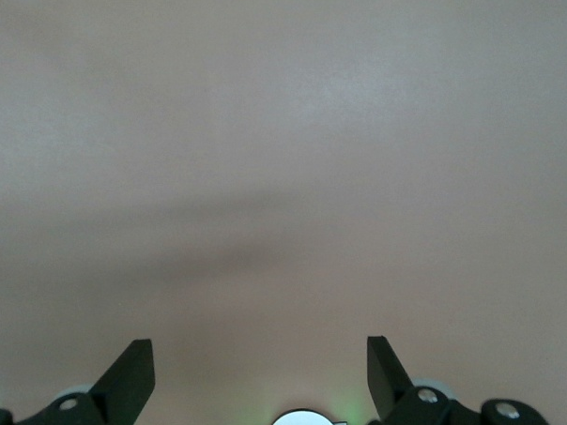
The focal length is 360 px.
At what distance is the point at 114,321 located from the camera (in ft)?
2.29

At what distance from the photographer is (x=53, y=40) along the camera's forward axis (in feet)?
1.99

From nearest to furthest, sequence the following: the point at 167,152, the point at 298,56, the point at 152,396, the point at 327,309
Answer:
the point at 298,56
the point at 167,152
the point at 327,309
the point at 152,396

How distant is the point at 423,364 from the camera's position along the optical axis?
0.69 m

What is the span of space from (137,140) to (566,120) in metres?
0.72

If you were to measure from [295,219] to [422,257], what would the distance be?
24.0cm

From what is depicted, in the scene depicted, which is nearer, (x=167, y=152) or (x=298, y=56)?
(x=298, y=56)

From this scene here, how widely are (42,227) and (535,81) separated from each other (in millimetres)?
894

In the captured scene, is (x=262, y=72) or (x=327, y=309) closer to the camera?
(x=262, y=72)

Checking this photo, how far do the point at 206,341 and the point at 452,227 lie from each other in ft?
1.64

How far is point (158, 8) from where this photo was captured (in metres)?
0.59

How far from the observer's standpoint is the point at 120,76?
0.61 m

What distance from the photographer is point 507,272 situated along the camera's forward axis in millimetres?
649

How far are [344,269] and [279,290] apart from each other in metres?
0.12

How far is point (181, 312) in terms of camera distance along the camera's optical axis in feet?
2.26

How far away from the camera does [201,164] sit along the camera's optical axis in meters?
0.63

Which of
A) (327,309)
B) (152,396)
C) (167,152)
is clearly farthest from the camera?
(152,396)

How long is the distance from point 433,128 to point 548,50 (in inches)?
8.42

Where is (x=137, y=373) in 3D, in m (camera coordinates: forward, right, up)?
(0.135, -0.054, -0.060)

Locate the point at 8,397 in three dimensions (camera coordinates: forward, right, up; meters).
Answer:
(0.747, -0.564, -0.380)

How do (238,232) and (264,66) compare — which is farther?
(238,232)

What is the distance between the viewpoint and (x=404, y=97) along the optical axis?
59.9 centimetres

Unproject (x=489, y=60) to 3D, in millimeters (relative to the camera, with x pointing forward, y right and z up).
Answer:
(581, 335, 247)
